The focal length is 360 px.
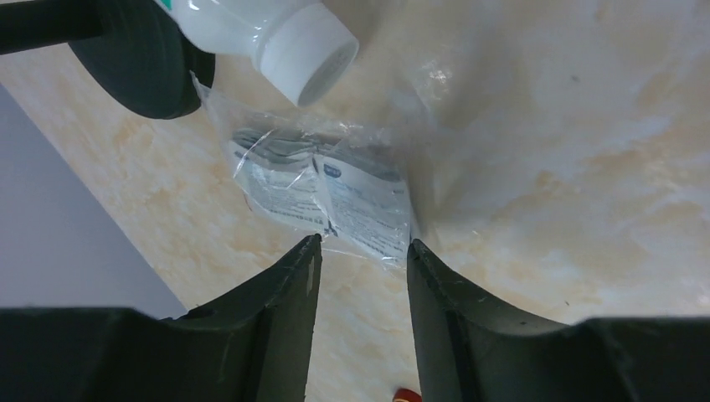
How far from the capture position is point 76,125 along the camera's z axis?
0.293 meters

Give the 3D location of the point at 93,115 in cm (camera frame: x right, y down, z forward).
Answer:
(-20.0, -6.3, 26.7)

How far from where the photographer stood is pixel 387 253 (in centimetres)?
16.2

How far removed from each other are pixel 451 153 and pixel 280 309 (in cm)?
8.6

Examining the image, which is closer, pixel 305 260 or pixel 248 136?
pixel 305 260

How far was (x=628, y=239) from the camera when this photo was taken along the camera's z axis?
117mm

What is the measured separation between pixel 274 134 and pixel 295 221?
0.158ft

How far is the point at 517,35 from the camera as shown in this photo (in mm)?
102

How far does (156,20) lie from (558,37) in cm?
15.5

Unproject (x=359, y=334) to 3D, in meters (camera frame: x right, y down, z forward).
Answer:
(-0.001, 0.088, 0.238)

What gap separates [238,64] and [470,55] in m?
0.105

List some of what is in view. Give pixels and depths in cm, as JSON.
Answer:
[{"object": "white bottle", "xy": [276, 38], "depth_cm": 10.2}]

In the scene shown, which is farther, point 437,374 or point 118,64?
point 118,64

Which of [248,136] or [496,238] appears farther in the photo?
[248,136]

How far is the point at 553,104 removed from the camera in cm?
10.7

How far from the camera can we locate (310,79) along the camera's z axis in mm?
106

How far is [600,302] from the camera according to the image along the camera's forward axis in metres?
0.134

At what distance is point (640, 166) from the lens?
0.104 metres
